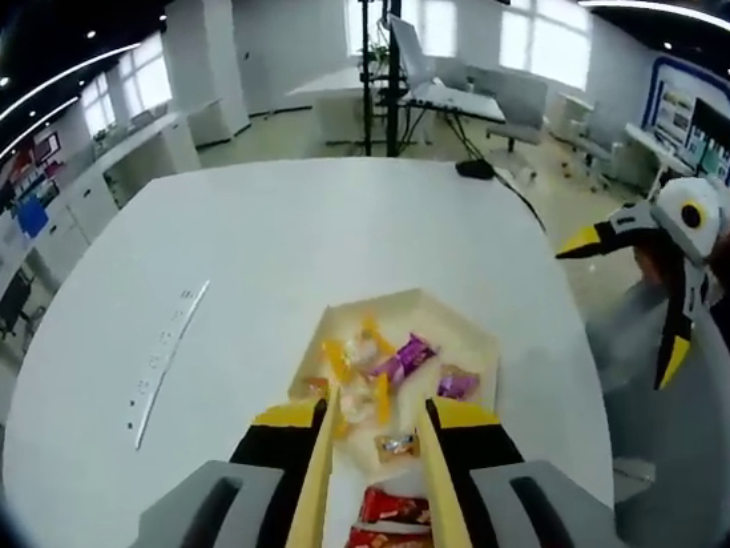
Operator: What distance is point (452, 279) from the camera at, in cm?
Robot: 38.4 cm
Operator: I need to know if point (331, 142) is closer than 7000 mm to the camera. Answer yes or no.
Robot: yes
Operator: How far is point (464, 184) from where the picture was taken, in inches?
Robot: 22.7 in
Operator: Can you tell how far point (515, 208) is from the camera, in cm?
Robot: 50.9 cm
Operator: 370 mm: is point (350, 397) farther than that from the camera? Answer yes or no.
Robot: no
